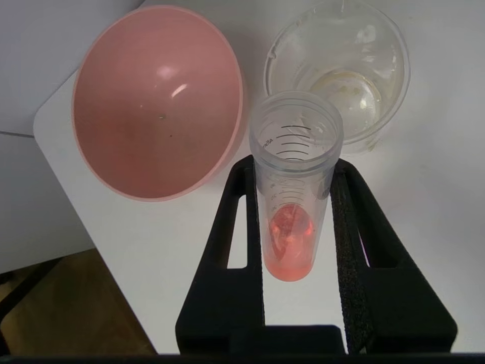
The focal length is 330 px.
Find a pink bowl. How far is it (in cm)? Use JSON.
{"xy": [156, 101], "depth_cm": 31.4}
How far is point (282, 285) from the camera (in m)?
0.30
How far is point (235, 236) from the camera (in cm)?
31.5
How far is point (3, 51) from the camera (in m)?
0.29
